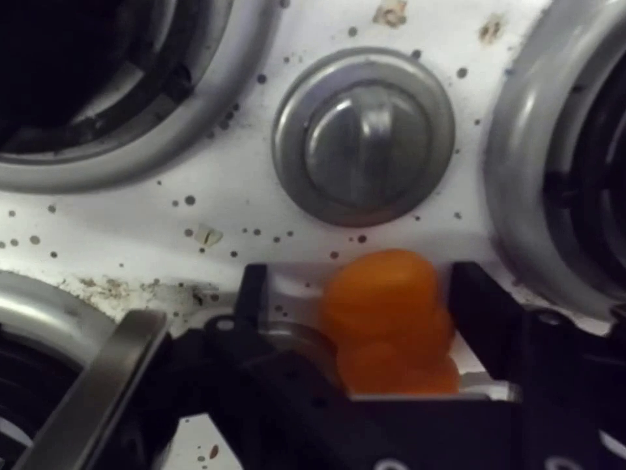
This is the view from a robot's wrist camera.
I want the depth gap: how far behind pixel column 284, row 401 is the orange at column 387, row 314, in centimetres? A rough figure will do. 7
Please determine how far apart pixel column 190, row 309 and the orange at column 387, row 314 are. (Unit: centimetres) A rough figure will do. 7
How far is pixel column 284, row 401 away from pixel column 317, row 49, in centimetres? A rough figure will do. 9
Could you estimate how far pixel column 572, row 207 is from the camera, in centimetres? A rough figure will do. 14
